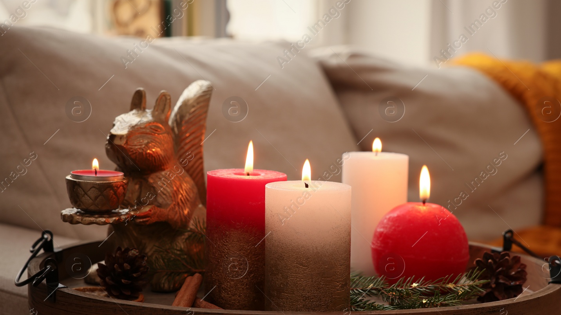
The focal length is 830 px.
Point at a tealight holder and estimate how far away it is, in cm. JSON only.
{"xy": [96, 191], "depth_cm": 70.2}
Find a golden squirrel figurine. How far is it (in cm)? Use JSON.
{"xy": [161, 168], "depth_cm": 77.9}
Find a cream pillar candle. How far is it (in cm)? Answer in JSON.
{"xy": [308, 245], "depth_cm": 67.6}
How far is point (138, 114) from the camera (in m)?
0.78
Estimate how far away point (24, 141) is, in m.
1.08
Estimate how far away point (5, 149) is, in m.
1.07
